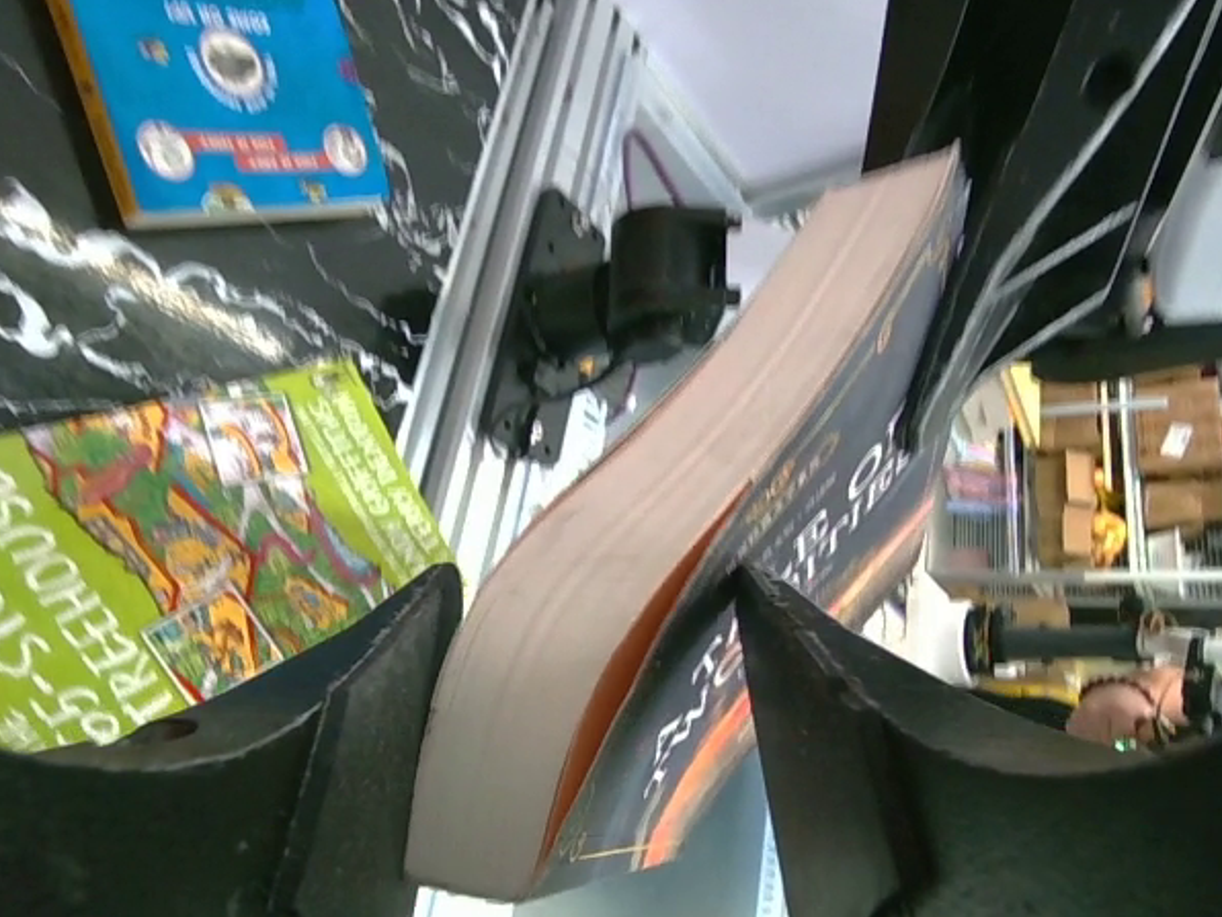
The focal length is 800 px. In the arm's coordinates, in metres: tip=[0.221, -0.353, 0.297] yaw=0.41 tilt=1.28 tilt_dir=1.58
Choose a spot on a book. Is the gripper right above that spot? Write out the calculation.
Book: at (222, 93)
Spot straight below the gripper: (97, 603)
Offset right in the picture ≈ 0.026 m
Offset up in the picture ≈ 0.237 m
Picture right, in the arm's axes = (cos(yaw), sin(yaw)) = (cos(0.41), sin(0.41)) = (0.917, 0.399)
Picture up, in the arm's axes = (-sin(yaw), cos(yaw)) = (-0.399, 0.917)
Move = offset right · picture right + offset up · picture up = 0.026 · (0.917, 0.399) + 0.237 · (-0.399, 0.917) = (-0.071, 0.228) m
New position = tip + move = (0.221, -0.353) + (-0.071, 0.228) = (0.150, -0.125) m
Distance to move = √((-0.071)² + 0.228²) = 0.239 m
Lined up (within 0.02 m)? 0.239 ≥ 0.02, so no
